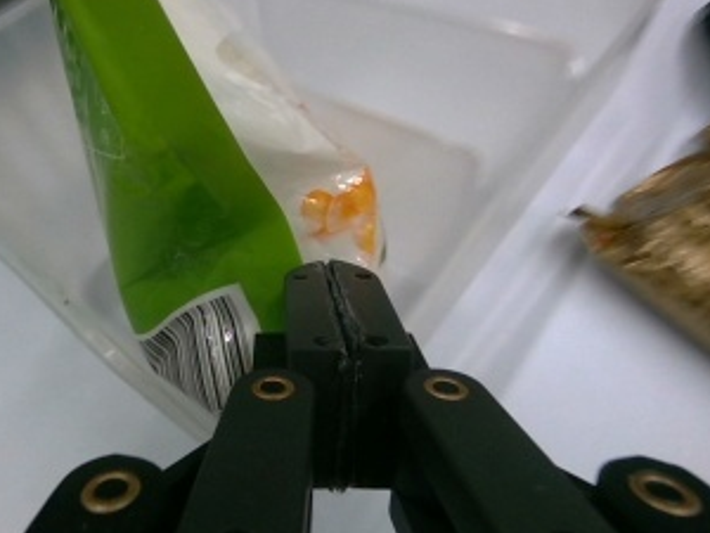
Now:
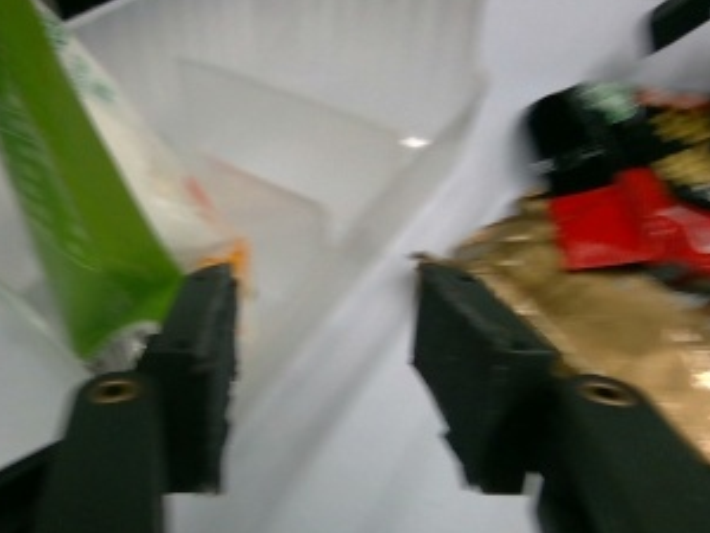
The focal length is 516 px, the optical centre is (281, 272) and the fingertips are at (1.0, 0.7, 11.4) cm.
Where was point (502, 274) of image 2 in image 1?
[700, 236]
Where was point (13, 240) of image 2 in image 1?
[82, 213]
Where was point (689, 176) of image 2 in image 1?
out of view
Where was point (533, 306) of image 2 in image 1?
out of view
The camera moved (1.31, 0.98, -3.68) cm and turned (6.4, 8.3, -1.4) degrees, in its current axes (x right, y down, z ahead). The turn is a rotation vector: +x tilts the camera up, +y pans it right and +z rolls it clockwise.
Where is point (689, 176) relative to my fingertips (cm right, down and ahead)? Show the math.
Same point in image 1: out of view, so can't triangulate
Depth by eye ≈ 23.0 cm
Right of the camera ≈ 18.4 cm
Down from the camera ≈ -4.4 cm
Offset = (right, down, depth) - fingertips = (18.4, -4.4, 23.0) - (1.0, 0.7, 11.4) = (17.4, -5.1, 11.6) cm
Between the fingers? no
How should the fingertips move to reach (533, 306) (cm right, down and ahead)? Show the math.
Same point in image 1: out of view, so can't triangulate
Depth by eye ≈ 18.8 cm
Right of the camera = (x - centre x) · depth / focal length = (533 - 281) · 18.8 / 516 = 9.2 cm
Down from the camera = (y - centre y) · depth / focal length = (306 - 272) · 18.8 / 516 = 1.2 cm
Offset = (right, down, depth) - fingertips = (9.2, 1.2, 18.8) - (1.0, 0.7, 11.4) = (8.2, 0.5, 7.4) cm
Between the fingers? no
